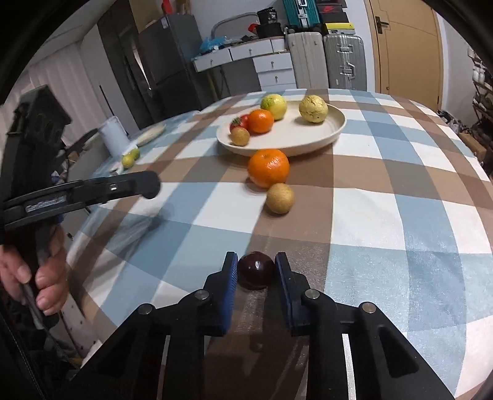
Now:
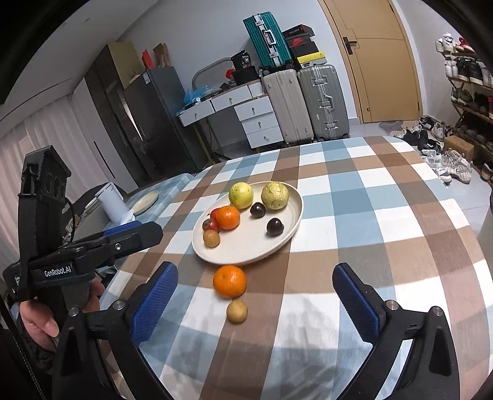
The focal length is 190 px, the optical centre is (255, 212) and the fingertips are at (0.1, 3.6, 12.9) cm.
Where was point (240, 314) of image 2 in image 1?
[287, 195]
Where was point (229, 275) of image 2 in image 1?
[272, 156]
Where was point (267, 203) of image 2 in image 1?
[306, 113]
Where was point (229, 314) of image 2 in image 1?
[272, 196]
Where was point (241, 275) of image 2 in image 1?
[285, 158]
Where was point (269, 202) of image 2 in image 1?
[309, 111]
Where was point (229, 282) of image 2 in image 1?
[271, 162]
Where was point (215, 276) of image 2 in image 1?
[253, 159]
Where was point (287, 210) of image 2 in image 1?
[325, 125]
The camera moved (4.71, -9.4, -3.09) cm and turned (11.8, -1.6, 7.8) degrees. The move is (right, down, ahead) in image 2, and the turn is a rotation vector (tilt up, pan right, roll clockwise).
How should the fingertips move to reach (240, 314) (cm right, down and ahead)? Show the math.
In image 1: (287, 195)
Lens distortion: too large to triangulate
Depth by eye ~ 18.2 cm
Right of the camera ~ -1.6 cm
Down from the camera ~ 10.9 cm
Offset = (right, down, depth) - fingertips = (-1.6, 10.9, 18.2) - (0.1, 3.6, 12.9) = (-1.7, 7.3, 5.3) cm
Between the fingers? no
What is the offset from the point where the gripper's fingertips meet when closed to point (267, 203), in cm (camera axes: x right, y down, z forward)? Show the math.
In image 1: (306, 113)
Lens distortion: too large to triangulate
Depth by eye ~ 30.9 cm
Right of the camera ~ 2.1 cm
Down from the camera ~ -1.5 cm
Offset = (right, down, depth) - fingertips = (2.1, -1.5, 30.9) - (0.1, 3.6, 12.9) = (2.0, -5.1, 18.0) cm
Between the fingers? no
